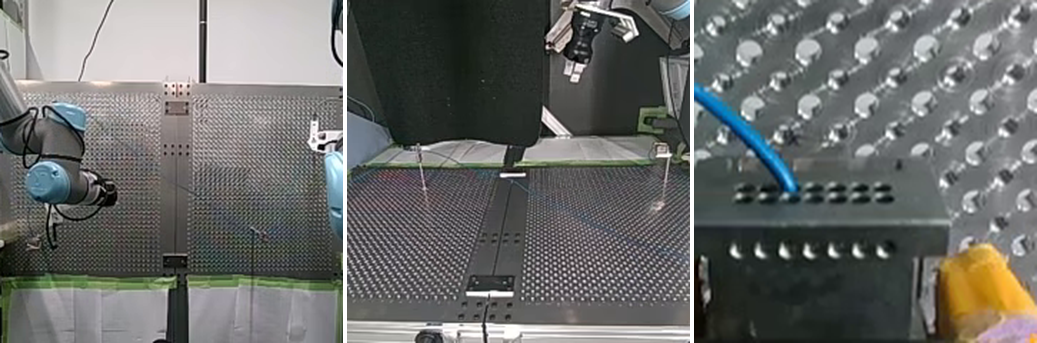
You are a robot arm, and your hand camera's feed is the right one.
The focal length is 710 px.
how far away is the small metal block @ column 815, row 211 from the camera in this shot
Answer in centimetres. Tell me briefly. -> The camera is 11.8 centimetres from the small metal block @ column 815, row 211.
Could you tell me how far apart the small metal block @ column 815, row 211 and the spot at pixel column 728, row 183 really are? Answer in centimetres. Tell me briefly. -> Just about 1.9 centimetres.
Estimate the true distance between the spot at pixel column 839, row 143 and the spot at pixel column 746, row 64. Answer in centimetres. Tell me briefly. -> They're about 4.3 centimetres apart.
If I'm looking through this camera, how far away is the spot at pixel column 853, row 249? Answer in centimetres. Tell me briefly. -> It's 11.8 centimetres away.
